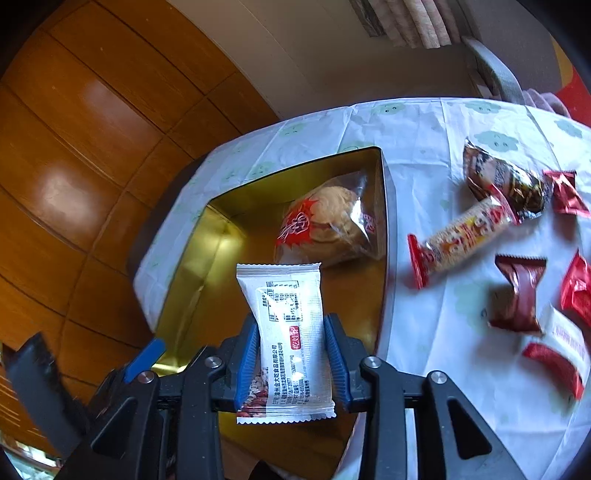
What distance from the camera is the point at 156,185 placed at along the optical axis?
104.2 centimetres

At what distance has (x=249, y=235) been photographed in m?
0.320

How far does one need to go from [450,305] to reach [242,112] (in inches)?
65.72

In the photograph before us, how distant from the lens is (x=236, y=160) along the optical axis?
20.10 inches

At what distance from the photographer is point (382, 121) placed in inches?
11.23

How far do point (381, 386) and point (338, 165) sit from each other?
21.2 cm

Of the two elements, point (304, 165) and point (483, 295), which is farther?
point (304, 165)

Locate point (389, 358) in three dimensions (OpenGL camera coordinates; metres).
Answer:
(0.075, -0.077, -0.148)

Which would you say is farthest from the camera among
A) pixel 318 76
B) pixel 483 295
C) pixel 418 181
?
pixel 318 76

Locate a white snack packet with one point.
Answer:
(286,340)

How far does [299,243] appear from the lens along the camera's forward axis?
19.3cm

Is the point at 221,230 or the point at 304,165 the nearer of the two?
the point at 304,165

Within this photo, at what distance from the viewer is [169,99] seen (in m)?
0.947

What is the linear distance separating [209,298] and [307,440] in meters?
0.226

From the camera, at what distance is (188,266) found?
1.027 ft

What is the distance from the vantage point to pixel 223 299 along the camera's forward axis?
28.7 centimetres

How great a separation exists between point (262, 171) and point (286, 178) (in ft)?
0.511

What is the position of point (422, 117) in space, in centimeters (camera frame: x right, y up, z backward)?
(19.3, 20.6, -24.5)
